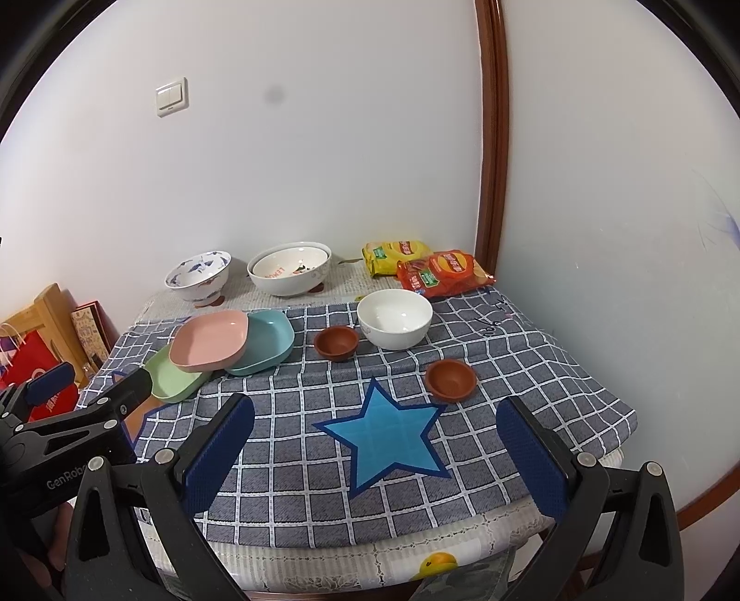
Input: From the camera's view, to reach the pink plate near (212, 341), which way must the white bowl near (394, 320) travel horizontally?
Output: Left
Input: Toward which side of the frame must the white bowl near (394, 320) be moved to get to the teal plate near (271, 334)? Say left or right.
Output: Left
Input: With the blue-patterned bowl near (191, 272) as the reference, is the white bowl near (394, 320) to its left or right in the image?
Output: Right
Input: The white bowl near (394, 320): which way does the green plate near (173, 384) have to move to get there, right or left?
Output: Right
Input: Against the green plate near (173, 384), is the blue-patterned bowl near (191, 272) nearer to or farther from the camera? Reply closer or farther.
Output: Farther
